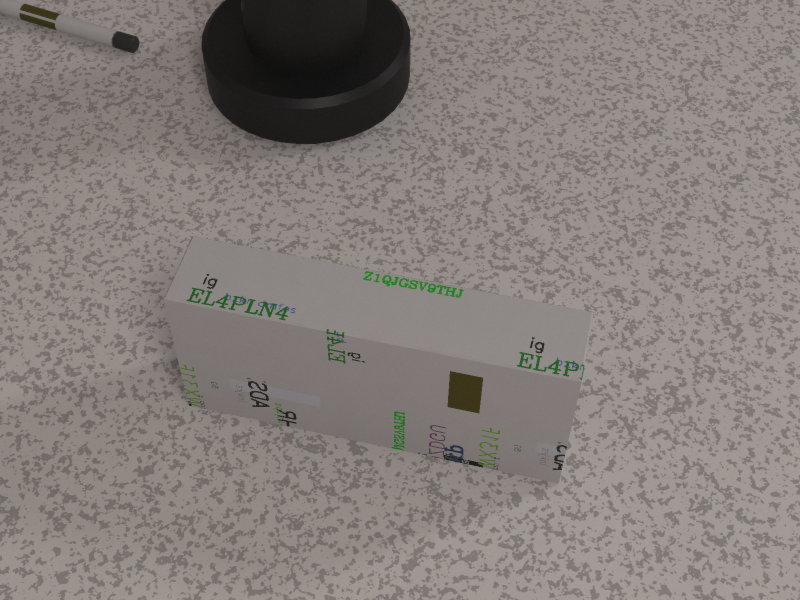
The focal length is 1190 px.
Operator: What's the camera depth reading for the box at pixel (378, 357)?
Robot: 50.9 cm
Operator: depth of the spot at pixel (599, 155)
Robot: 68.8 cm
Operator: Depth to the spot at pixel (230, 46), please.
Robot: 69.1 cm
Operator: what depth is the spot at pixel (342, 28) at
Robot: 66.3 cm
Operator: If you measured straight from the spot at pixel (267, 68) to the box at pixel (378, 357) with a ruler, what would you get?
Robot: 24.1 cm
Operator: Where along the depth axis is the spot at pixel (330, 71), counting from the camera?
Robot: 67.8 cm
